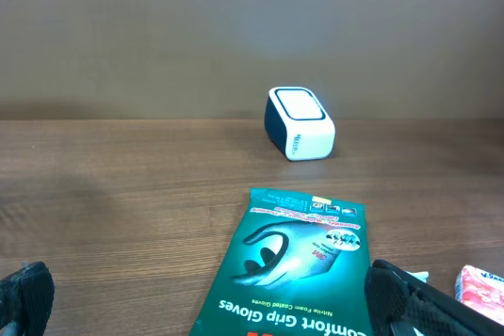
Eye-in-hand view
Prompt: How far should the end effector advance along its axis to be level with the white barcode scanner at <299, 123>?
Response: 15.4 in

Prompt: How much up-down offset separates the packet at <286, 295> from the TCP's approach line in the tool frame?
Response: Down: 5.3 in

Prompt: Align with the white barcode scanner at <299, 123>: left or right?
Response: Right

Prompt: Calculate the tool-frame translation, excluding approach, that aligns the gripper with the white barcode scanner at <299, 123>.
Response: Right: 5.4 in and down: 2.9 in

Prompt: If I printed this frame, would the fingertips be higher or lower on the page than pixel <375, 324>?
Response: Higher

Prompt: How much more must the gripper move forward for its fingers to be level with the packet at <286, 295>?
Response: 4.5 in

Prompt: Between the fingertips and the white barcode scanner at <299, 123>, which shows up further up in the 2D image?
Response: The white barcode scanner at <299, 123>

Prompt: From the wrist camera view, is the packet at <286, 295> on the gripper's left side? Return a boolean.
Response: False

